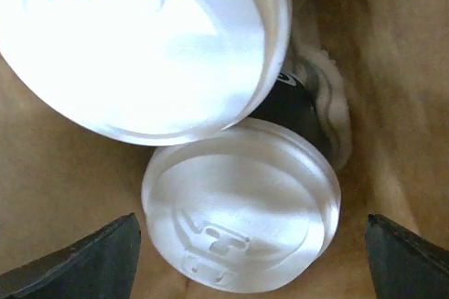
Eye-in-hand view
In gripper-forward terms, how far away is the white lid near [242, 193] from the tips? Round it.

1 cm

